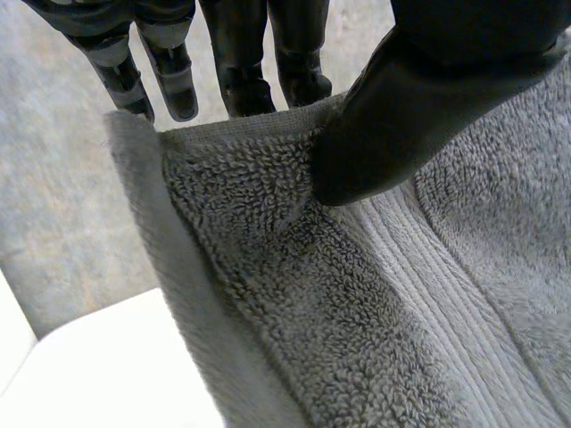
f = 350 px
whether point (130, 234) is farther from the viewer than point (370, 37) No.
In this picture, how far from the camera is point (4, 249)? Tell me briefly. Approximately 20.7 inches.
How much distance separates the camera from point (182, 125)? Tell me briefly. Depth: 23.0 inches.
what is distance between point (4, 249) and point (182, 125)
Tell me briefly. My estimate is 13.0 inches.
